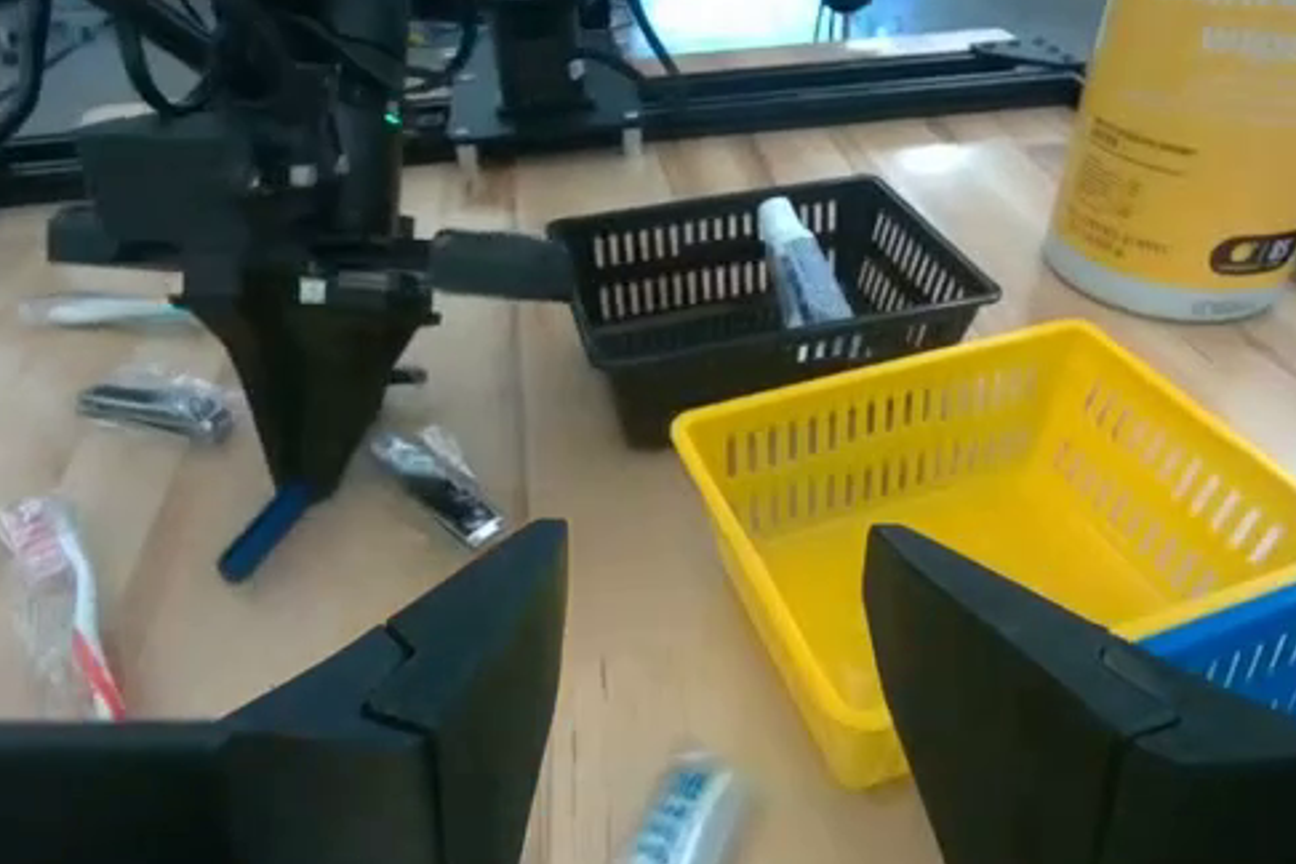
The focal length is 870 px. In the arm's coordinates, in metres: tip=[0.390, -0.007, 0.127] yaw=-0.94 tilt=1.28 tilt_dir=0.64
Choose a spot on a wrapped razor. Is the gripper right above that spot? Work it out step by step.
Wrapped razor: pixel (433, 484)
Going straight down, the gripper lands: below the image
Error right in the image ≈ -0.096 m
Error up in the image ≈ 0.160 m
Image right, in the arm's axes = (cos(yaw), sin(yaw)) = (cos(-0.94), sin(-0.94)) = (0.590, -0.808)
Image up, in the arm's axes = (-sin(yaw), cos(yaw)) = (0.808, 0.590)
Move = error right × image right + error up × image up = -0.096 × (0.590, -0.808) + 0.160 × (0.808, 0.590) = (0.073, 0.172) m
Target = tip + move = (0.390, -0.007) + (0.073, 0.172) = (0.463, 0.165) m
Distance to move = √(0.073² + 0.172²) = 0.187 m
Lined up (within 0.02 m)? 0.187 ≥ 0.02, so no
